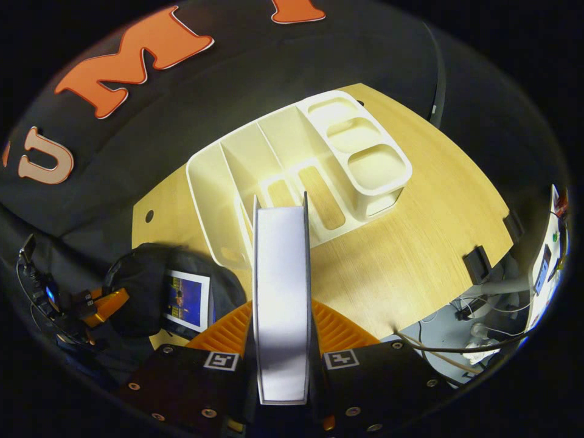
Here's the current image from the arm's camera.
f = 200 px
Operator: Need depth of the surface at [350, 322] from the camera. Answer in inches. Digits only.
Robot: 4.0
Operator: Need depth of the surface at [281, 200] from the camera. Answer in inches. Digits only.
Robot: 17.7
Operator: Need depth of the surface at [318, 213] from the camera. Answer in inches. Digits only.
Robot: 16.0
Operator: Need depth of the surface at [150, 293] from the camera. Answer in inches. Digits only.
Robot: 13.0
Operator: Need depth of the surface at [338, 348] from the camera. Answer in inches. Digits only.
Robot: 3.0
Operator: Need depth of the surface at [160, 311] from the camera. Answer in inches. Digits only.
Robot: 14.1
